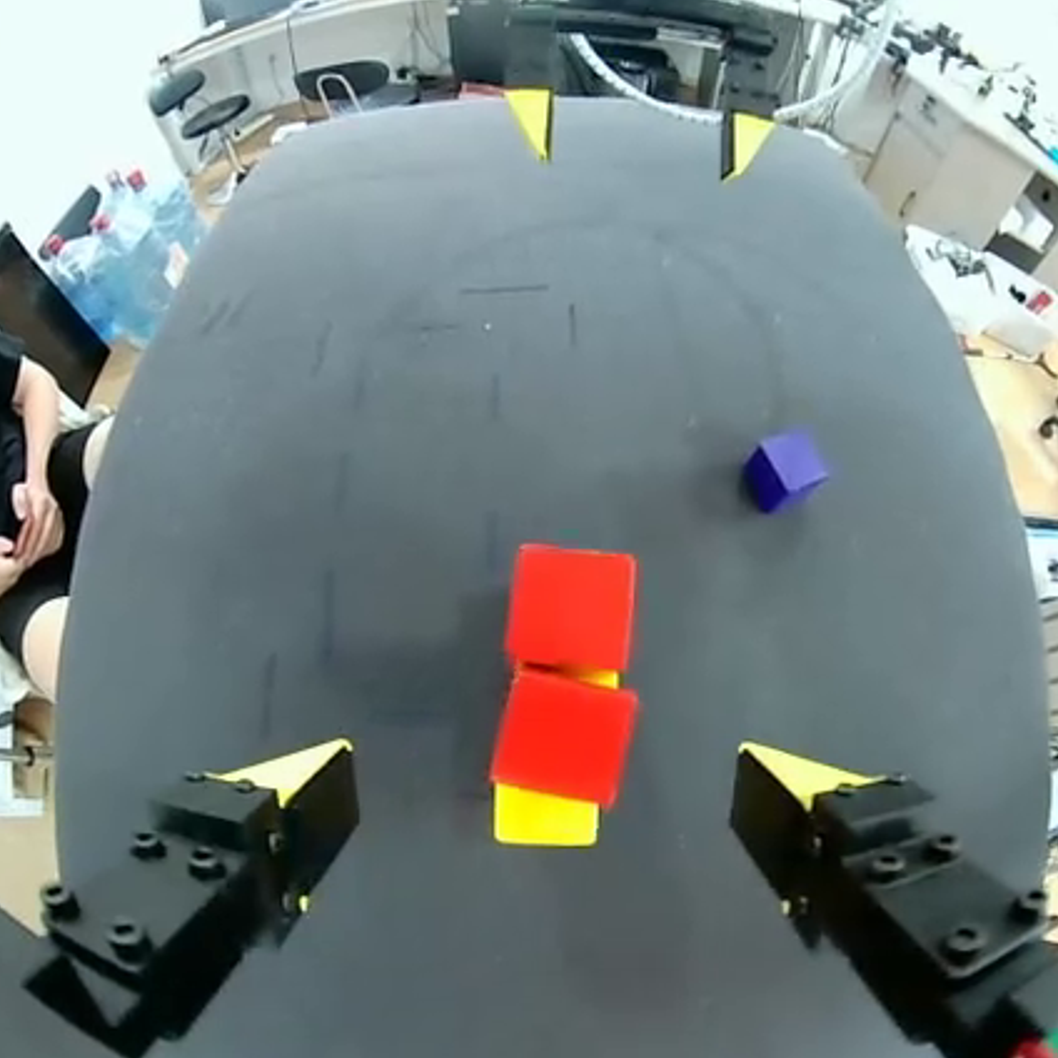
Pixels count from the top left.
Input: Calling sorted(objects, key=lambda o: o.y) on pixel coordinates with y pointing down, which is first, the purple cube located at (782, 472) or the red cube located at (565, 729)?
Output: the purple cube
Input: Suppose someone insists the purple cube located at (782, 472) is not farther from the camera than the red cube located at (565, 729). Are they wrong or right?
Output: wrong
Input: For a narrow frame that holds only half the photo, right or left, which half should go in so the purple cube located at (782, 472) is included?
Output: right
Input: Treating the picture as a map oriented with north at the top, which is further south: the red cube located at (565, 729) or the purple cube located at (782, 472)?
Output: the red cube
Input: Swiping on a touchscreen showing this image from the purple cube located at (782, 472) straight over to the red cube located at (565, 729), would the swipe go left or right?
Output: left
